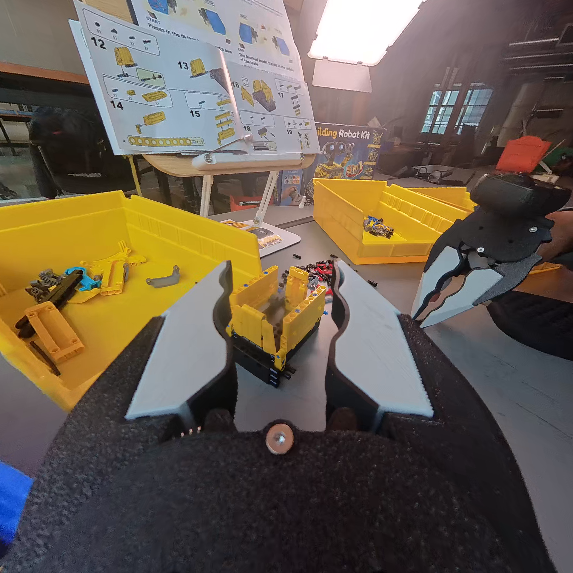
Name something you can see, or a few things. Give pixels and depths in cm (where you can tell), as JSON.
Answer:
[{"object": "white stand", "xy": [263, 204], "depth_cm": 52.6}, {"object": "instruction sheet", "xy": [192, 86], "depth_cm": 30.9}, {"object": "printed kit box", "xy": [347, 155], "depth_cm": 72.1}, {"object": "yellow-and-black brick model", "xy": [276, 319]}, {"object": "yellow bin", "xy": [192, 235], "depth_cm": 33.2}, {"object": "grey table", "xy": [496, 387], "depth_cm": 24.9}]

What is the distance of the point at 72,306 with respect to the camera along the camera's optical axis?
11.76 inches

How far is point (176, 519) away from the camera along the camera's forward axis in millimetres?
41

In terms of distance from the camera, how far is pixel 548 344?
0.29 meters

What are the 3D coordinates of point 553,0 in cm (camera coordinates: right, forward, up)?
(426.3, 383.9, 457.3)

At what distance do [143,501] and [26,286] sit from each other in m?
0.43

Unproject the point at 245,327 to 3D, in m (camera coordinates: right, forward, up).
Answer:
(-0.038, 0.226, -0.038)

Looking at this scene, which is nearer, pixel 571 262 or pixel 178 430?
pixel 178 430

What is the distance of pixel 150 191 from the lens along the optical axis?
291.5cm

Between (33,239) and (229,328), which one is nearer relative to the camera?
(229,328)

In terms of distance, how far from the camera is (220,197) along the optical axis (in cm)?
255.3

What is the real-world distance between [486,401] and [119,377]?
0.31 m

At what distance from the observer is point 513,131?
14.367 ft

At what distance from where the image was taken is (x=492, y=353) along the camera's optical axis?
29.0cm

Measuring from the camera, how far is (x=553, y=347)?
0.29 meters

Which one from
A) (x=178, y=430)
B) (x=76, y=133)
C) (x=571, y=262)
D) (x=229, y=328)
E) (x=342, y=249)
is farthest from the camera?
(x=76, y=133)

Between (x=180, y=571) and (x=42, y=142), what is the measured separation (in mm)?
2586

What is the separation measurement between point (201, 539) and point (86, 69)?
0.40 metres
